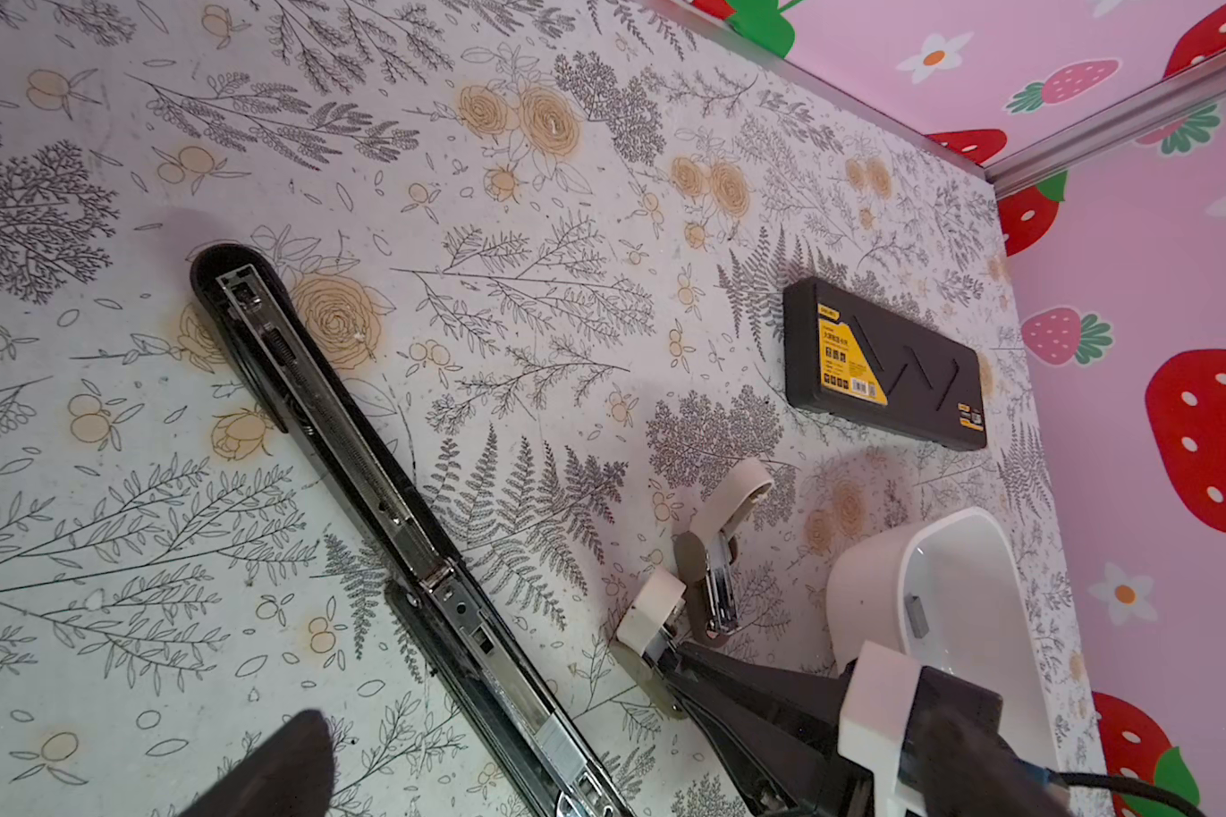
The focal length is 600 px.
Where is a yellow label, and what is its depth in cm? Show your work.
Location: (849, 378)
Edges: (818, 322), (858, 398)
Size in the image = sqrt((858 - 818)^2 + (398 - 322)^2) = 86 px
True size ≈ 6.1 cm
Distance from the camera = focal length * true size / size in the image = 600 * 6.1 / 86 = 42.6 cm
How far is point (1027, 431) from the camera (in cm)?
66.4
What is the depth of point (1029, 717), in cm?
44.8
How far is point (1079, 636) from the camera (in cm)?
70.1
